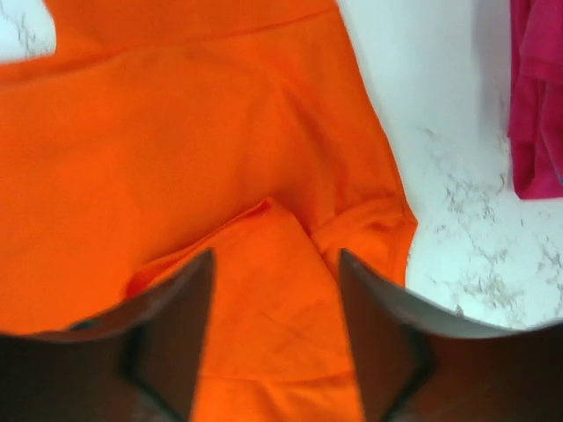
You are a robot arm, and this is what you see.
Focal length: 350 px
Am I to the right of the cloth at 182,127, meaning I should slide left?
Yes

From this vantage point, how far off is the cloth at 182,127, in centimetres? No need to be exact.
I'd estimate 23 cm.

